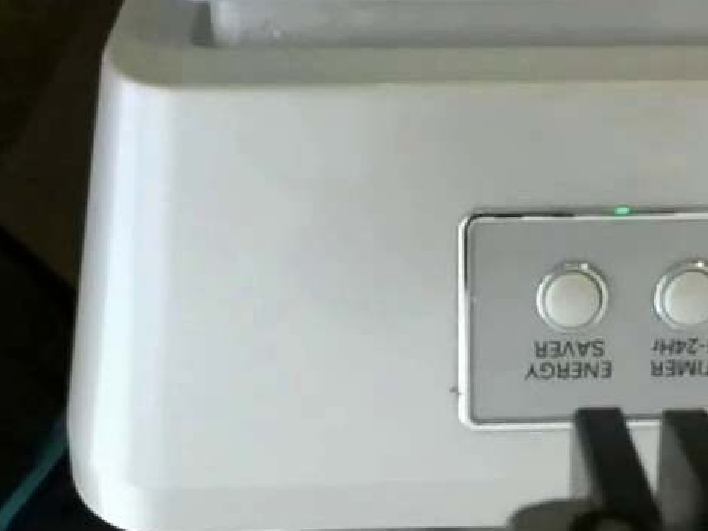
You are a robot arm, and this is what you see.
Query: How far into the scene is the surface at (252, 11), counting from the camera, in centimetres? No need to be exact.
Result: Estimated at 24 cm.
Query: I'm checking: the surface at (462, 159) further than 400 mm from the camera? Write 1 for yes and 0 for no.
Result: 0
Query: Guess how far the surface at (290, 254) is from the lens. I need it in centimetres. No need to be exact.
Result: Roughly 23 cm from the viewpoint.
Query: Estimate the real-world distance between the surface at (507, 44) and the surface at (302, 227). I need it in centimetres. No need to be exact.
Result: About 6 cm apart.
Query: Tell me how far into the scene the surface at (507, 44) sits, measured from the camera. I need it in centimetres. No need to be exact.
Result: The surface at (507, 44) sits about 24 cm away.
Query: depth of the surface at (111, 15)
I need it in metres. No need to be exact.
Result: Maybe 0.45 m.
